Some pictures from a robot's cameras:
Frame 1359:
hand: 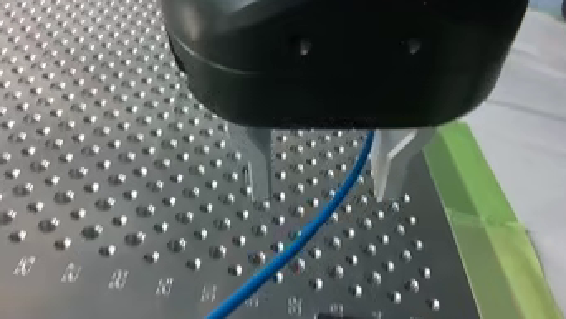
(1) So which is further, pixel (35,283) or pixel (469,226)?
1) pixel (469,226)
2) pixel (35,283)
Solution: 1
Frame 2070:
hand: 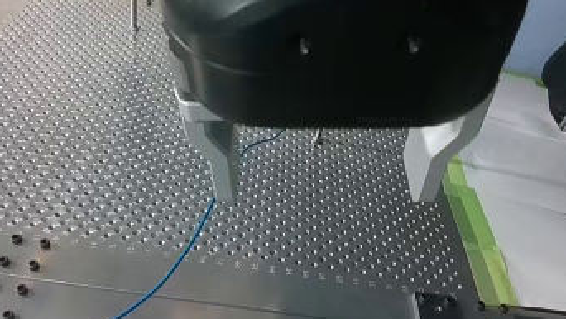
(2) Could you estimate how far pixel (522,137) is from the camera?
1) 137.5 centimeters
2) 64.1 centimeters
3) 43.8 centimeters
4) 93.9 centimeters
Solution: 4
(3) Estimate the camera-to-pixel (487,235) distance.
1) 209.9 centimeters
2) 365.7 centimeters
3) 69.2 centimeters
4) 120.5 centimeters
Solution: 3
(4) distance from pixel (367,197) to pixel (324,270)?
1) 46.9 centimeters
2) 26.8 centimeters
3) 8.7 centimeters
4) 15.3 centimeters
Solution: 4
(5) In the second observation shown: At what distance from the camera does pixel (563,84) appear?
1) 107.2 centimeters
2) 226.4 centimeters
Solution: 1
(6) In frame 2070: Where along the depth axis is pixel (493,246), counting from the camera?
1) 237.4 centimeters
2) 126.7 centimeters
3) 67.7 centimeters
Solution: 3
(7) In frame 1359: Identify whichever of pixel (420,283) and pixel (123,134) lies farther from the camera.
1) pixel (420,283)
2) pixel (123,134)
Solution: 2
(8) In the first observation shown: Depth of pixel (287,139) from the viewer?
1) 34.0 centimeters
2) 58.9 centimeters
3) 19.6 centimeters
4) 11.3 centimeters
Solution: 1
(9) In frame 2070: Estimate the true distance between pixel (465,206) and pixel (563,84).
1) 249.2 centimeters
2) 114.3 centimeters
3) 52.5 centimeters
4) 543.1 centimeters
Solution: 3
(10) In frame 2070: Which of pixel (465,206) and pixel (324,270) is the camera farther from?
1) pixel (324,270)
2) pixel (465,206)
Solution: 2
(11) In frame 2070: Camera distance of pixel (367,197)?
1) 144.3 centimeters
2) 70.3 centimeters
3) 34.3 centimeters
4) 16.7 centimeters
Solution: 2
